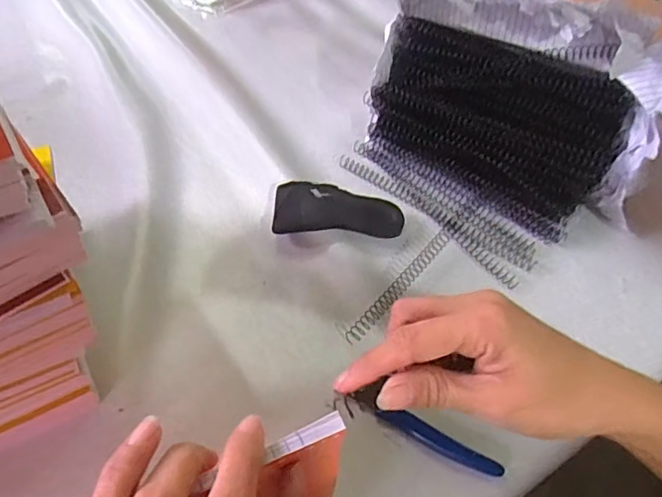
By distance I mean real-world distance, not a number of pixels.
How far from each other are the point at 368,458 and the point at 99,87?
19.71 inches

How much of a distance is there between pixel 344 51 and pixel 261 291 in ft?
1.223

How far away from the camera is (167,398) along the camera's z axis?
1.226 feet

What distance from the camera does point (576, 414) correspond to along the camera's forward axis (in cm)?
23.4

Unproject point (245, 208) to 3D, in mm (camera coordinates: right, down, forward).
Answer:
(-82, -39, 495)

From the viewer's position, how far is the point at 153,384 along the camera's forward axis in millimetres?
381

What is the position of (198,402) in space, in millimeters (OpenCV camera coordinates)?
(-97, 112, 375)

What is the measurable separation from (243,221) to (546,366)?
1.042 ft

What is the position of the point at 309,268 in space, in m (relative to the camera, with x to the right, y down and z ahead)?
(-0.019, 0.017, 0.455)

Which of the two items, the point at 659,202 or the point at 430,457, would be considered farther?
the point at 659,202

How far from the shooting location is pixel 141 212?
48.8 centimetres

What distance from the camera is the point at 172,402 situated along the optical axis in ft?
1.222

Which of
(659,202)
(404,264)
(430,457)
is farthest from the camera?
(659,202)

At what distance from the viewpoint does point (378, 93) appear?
21.04 inches

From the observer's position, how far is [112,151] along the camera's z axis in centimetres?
53.1

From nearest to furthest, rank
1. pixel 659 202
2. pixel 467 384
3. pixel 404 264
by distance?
pixel 467 384, pixel 404 264, pixel 659 202

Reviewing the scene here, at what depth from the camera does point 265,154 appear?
21.22 inches

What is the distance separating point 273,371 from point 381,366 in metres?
0.169

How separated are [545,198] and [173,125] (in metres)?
0.384

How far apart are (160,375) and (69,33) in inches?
19.66

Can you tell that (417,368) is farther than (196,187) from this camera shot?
No

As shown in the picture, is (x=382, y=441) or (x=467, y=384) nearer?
(x=467, y=384)

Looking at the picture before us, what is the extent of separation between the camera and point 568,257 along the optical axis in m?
0.473
